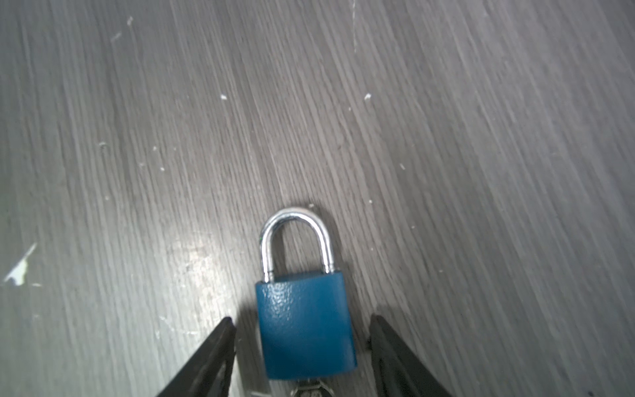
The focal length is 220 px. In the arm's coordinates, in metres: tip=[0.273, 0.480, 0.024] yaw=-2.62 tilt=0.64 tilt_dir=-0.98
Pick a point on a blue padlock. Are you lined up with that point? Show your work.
Blue padlock: at (306, 330)
Going straight down, the gripper lands at: (300, 328)
Error right in the picture ≈ 0.002 m
Error up in the picture ≈ 0.002 m
Picture right, in the arm's axes = (cos(yaw), sin(yaw)) = (cos(-2.62), sin(-2.62)) = (-0.867, -0.498)
Picture up, in the arm's axes = (-sin(yaw), cos(yaw)) = (0.498, -0.867)
Move = error right × picture right + error up × picture up = 0.002 × (-0.867, -0.498) + 0.002 × (0.498, -0.867) = (-0.001, -0.003) m
New position = tip + move = (0.273, 0.480) + (-0.001, -0.003) = (0.272, 0.477) m
Length of the move = √((-0.001)² + (-0.003)²) = 0.003 m
Lined up (within 0.02 m)? 0.003 < 0.02, so yes
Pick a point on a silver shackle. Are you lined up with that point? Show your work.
Silver shackle: at (295, 237)
Going straight down, the gripper lands at: (300, 328)
Error right in the picture ≈ -0.002 m
Error up in the picture ≈ 0.036 m
Picture right, in the arm's axes = (cos(yaw), sin(yaw)) = (cos(-2.62), sin(-2.62)) = (-0.867, -0.498)
Picture up, in the arm's axes = (-sin(yaw), cos(yaw)) = (0.498, -0.867)
Move = error right × picture right + error up × picture up = -0.002 × (-0.867, -0.498) + 0.036 × (0.498, -0.867) = (0.020, -0.030) m
New position = tip + move = (0.273, 0.480) + (0.020, -0.030) = (0.293, 0.450) m
Length of the move = √(0.020² + (-0.030)²) = 0.036 m
Lined up (within 0.02 m)? 0.036 ≥ 0.02, so no
